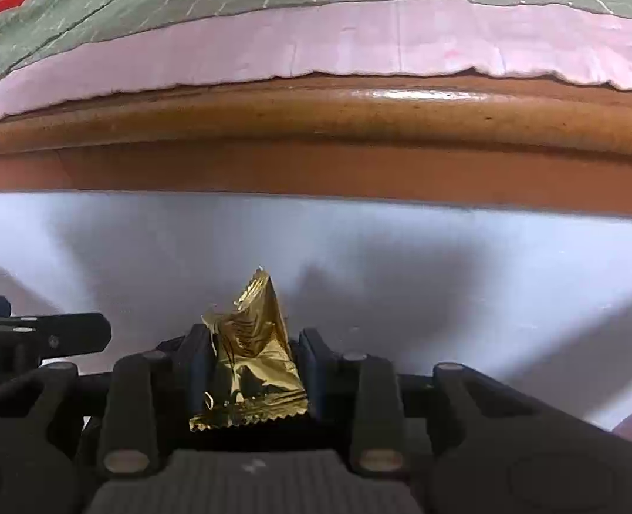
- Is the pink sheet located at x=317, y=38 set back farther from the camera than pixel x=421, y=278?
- no
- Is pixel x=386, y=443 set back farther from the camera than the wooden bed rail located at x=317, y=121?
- no
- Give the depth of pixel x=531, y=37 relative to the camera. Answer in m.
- 0.158 m
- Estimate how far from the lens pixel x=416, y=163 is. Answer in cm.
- 18.5 cm
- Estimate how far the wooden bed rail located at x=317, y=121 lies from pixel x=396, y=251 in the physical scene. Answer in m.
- 0.110 m
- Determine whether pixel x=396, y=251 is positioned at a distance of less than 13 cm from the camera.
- no
